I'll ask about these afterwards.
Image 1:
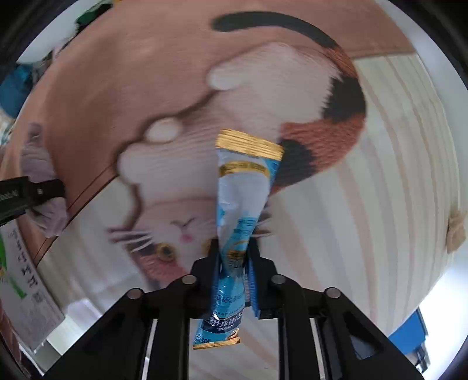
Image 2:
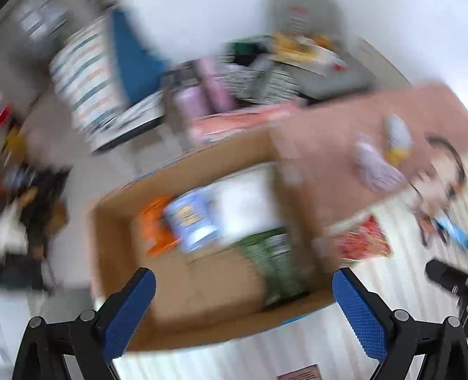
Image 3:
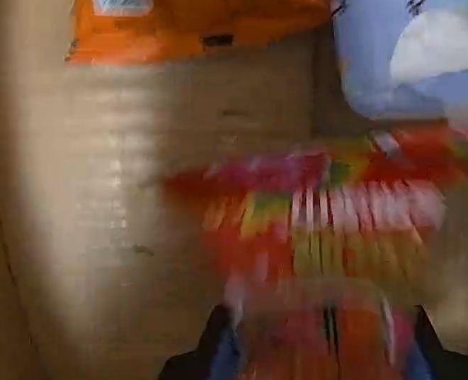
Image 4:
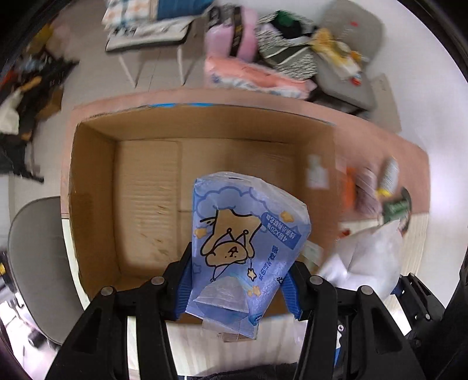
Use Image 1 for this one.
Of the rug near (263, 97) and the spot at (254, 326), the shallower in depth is the rug near (263, 97).
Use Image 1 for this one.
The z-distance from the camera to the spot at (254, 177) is 0.09m.
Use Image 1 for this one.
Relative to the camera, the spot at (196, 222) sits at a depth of 0.15m.
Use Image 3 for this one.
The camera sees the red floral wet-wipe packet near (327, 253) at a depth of 0.10m.
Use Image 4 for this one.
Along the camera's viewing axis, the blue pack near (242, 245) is 0.10m out.
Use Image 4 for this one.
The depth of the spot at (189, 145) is 0.27m.
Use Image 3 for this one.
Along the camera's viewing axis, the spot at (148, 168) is 0.15m out.
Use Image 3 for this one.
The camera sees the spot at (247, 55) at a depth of 0.13m.
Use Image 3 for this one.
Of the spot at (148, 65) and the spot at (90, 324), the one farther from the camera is the spot at (90, 324).
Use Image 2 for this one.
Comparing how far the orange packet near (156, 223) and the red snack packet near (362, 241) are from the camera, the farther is the orange packet.
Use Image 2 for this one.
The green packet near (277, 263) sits 0.30m from the camera.
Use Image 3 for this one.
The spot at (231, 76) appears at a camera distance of 0.14m.
